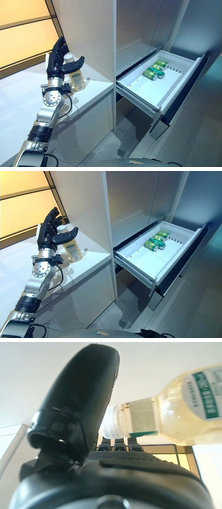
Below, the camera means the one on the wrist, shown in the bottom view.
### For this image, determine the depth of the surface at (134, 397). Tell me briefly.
The surface at (134, 397) sits 29.7 cm from the camera.

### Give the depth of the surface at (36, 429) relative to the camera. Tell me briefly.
The distance between the lens and the surface at (36, 429) is 5.1 cm.

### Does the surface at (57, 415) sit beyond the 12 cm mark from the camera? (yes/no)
No.

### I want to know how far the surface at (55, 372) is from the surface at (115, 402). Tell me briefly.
The 3D distance between the surface at (55, 372) and the surface at (115, 402) comes to 18.1 cm.

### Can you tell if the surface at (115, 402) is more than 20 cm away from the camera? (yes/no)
Yes.

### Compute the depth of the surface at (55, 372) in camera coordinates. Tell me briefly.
The surface at (55, 372) lies at roughly 26.5 cm from the camera.

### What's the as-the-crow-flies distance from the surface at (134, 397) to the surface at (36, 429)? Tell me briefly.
Measured in 3D, the distance from the surface at (134, 397) to the surface at (36, 429) is 28.6 cm.

